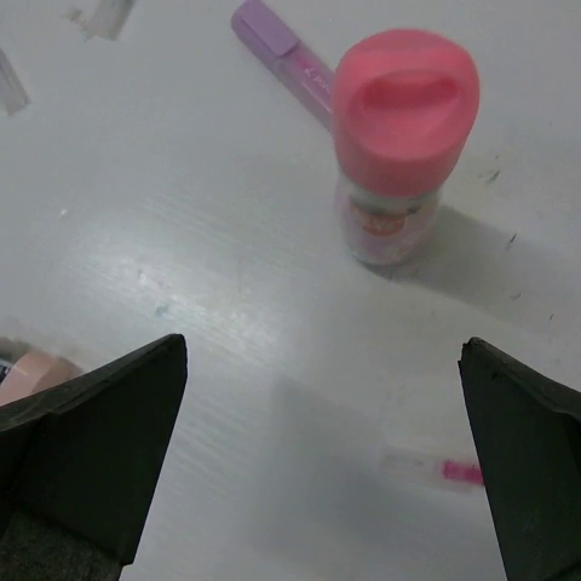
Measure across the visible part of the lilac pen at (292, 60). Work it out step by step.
Real size: about 2.2 cm
Opposite edges: (277, 76), (307, 46)
Apparent size = sqrt((307 - 277)^2 + (76 - 46)^2) = 42 px
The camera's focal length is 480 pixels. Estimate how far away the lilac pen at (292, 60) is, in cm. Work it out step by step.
Depth = focal length * real size / apparent size = 480 * 2.2 / 42 = 25.1 cm
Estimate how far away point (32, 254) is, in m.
0.255
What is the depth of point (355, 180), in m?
0.156
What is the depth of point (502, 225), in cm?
24.8
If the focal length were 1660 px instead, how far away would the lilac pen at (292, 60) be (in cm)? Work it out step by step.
Depth = focal length * real size / apparent size = 1660 * 2.2 / 42 = 87.0 cm
